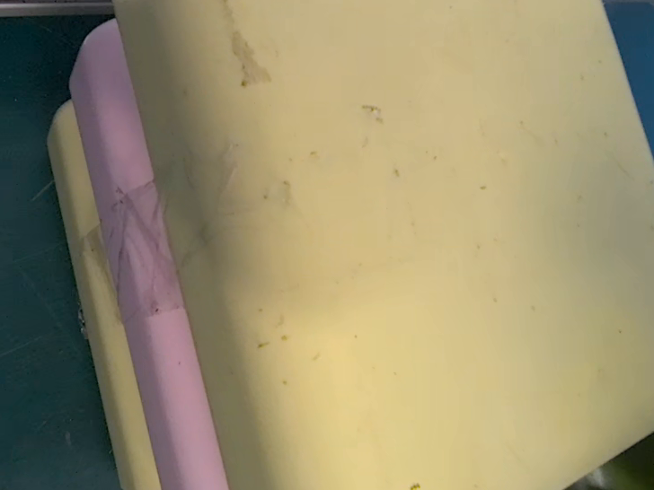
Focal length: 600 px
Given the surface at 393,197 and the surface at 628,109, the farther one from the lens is the surface at 628,109.
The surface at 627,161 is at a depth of 0.251m.
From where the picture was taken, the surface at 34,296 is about 0.326m away.
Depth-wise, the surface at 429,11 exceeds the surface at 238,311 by 0.030m.
